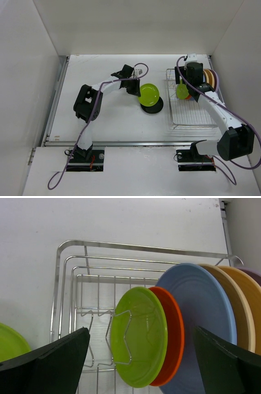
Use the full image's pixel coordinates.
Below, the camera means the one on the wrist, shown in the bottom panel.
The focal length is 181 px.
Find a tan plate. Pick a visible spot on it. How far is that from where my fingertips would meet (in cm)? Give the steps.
Where the fingertips would meet: pixel (140, 330), depth ≈ 14.9 cm
Tan plate: pixel (239, 311), depth ≈ 18.9 cm
Forward = object depth − fingertip depth = 18.9 − 14.9 = 4.0 cm
Right of the fingertips ≈ 10.3 cm
Down from the fingertips ≈ -1.5 cm
Straight-line distance = √(forward² + right² + down²) = √(4.0² + 10.3² + (-1.5)²) = 11.2 cm
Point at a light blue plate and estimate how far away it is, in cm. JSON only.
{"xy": [205, 320], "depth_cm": 22.9}
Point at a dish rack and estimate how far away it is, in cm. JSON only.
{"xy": [69, 278], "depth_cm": 34.6}
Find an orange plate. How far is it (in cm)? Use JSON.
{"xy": [173, 333], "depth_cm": 23.4}
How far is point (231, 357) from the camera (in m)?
0.082
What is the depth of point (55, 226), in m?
0.361
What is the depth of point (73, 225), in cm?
37.0
